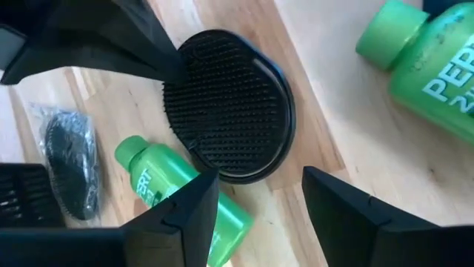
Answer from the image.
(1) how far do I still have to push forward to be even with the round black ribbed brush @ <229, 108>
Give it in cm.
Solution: 4.2 cm
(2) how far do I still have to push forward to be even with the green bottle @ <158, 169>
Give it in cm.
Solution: 3.2 cm
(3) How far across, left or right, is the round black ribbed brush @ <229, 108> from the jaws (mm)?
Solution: left: 18 mm
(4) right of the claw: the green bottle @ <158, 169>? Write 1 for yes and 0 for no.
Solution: 0
